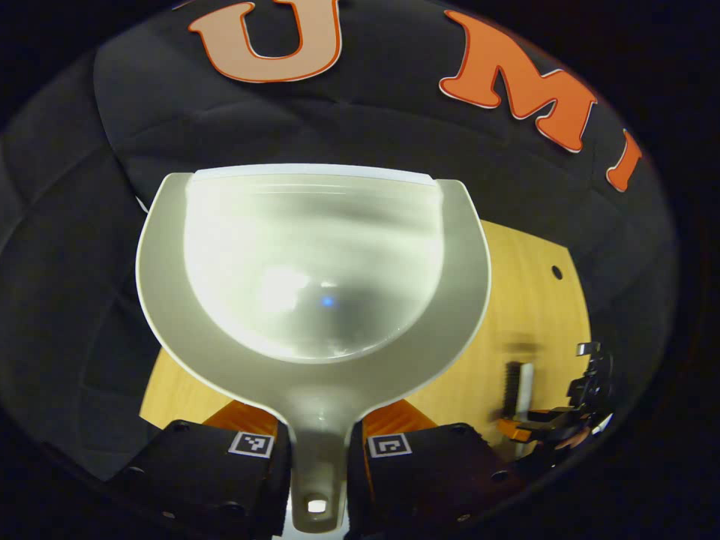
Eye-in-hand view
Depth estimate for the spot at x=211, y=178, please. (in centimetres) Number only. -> 13.4
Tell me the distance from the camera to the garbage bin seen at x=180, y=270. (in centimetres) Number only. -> Not visible.
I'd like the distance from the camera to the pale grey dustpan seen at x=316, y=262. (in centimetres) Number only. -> 15.5
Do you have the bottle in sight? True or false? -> False.
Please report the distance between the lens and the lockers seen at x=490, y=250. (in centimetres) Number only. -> Not in view.
